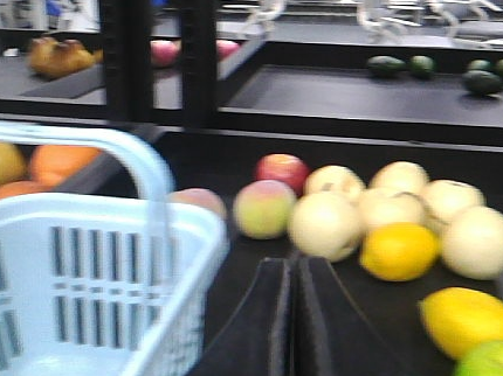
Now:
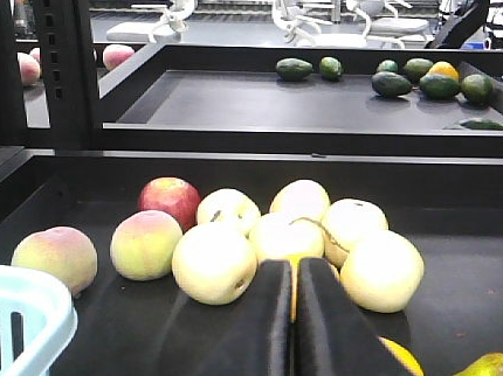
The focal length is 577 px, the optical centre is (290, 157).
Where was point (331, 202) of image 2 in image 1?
[429, 181]
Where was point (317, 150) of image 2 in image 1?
[413, 137]
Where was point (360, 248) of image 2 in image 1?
[458, 221]
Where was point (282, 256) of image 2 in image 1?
[386, 224]
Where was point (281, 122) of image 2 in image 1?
[377, 112]
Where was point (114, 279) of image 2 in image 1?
[236, 237]
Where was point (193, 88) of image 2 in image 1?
[291, 81]
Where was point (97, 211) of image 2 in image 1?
[217, 182]
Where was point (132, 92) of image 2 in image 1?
[238, 83]
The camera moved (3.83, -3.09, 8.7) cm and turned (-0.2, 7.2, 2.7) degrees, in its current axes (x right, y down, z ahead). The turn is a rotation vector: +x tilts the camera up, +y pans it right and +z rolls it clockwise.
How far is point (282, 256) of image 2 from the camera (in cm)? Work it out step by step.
In image 1: (386, 224)
Lens distortion: small
Without the rotation = (386, 224) rotated by (0.2, -7.2, -2.7) degrees = (316, 218)
Parallax in y = 218 - 256 = -38 px
Pixels from centre = 218 - 157 = 61 px
Depth = (focal length * move down - pixels from centre * move ahead) / parallax = (577 * (-3.09) - 61 * 8.7) / (-38) = (-1782.93 - 530.7) / (-38) = -2313.63 / (-38) = 60.9 cm
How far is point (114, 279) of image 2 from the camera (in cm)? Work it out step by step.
In image 1: (236, 237)
Lens distortion: small
Without the rotation = (236, 237) rotated by (0.2, -7.2, -2.7) degrees = (166, 241)
Parallax in x = 166 - 114 = 52 px
Pixels from centre = 166 - 290 = -124 px
Depth = (focal length * move right - pixels from centre * move ahead) / parallax = (577 * 3.83 - (-124) * 8.7) / 52 = (2209.91 - (-1078.8)) / 52 = 3288.71 / 52 = 63.2 cm
